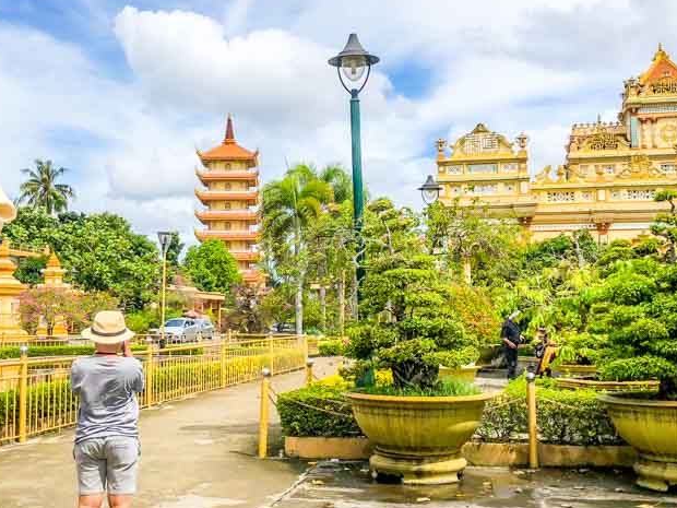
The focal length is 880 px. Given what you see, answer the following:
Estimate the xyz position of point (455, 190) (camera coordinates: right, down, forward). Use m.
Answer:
(8.08, -4.40, 61.52)

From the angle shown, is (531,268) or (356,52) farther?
(531,268)

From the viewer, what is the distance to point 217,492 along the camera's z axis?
810cm

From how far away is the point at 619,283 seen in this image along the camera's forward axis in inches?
338

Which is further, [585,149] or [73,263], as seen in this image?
[585,149]

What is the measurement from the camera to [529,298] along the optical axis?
40.6ft

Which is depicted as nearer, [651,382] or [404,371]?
[404,371]

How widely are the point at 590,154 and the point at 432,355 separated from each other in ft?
207

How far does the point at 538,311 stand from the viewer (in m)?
10.6

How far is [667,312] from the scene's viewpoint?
819cm

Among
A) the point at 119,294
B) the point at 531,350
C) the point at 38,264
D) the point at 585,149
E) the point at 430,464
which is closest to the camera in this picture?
the point at 430,464

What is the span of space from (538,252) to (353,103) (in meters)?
41.3

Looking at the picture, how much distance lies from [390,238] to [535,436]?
2534 mm

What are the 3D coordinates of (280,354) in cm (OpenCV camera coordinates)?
(-152, 258, 2280)

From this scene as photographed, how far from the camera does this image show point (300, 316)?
3301 centimetres

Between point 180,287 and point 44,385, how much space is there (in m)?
38.6

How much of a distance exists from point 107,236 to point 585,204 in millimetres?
31140

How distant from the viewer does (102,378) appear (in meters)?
5.36

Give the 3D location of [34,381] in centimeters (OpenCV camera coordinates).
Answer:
(-488, 205, 1396)

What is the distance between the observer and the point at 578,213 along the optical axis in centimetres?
5886

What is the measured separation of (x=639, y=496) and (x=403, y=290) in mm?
2818

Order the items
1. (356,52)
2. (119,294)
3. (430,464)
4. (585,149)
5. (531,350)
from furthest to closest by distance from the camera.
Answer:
(585,149) > (119,294) > (531,350) > (356,52) > (430,464)

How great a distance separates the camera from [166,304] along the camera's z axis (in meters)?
46.5
